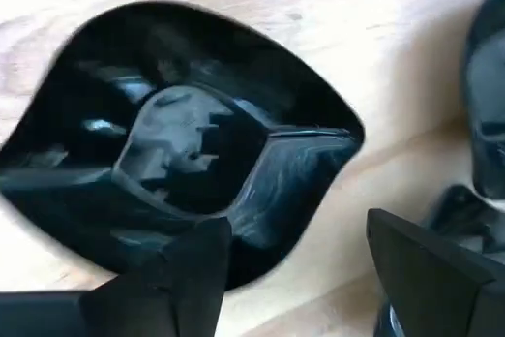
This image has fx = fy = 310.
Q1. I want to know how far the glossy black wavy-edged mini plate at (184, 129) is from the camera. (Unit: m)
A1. Looks like 0.12 m.

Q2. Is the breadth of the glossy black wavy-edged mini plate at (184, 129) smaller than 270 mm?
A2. Yes.

